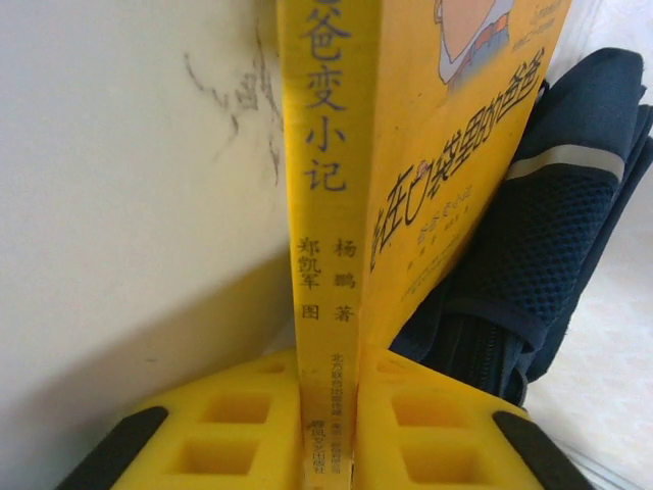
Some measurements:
The yellow book at 329,306 and the backpack at 556,255 are 11.3 cm apart.
Of point 624,145 and the yellow book at 329,306, the one with the larger depth is point 624,145.
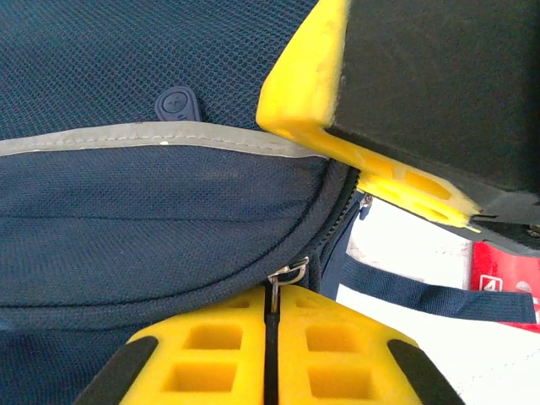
The backpack at 126,228 and the red packet at 506,267 are 31.0 cm apart.
Of the red packet at 506,267 and the backpack at 126,228, the one with the larger depth is the red packet.
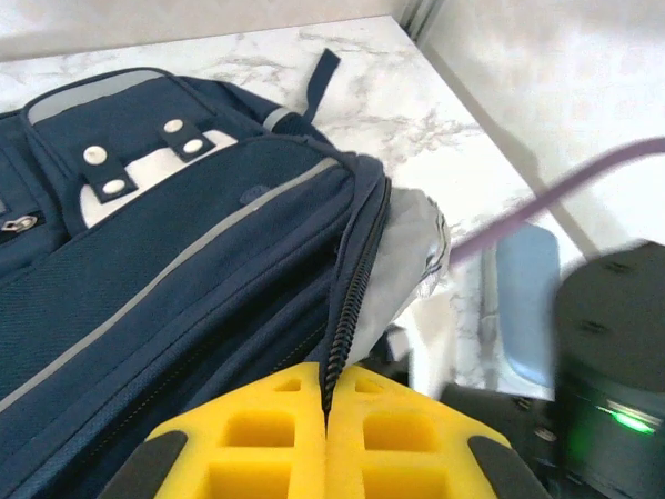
Point 475,341 and point 487,69 are 39.3 cm apart.
Of point 459,213 and point 475,341, the one with the larger depth is point 459,213.
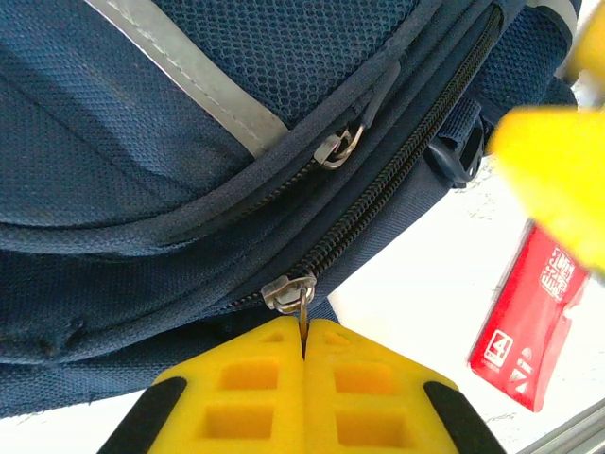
Point 76,435 and the slider at 288,292 are 14.5 cm apart.
Of point 588,415 and the slider at 288,292, the one with the larger depth is point 588,415.
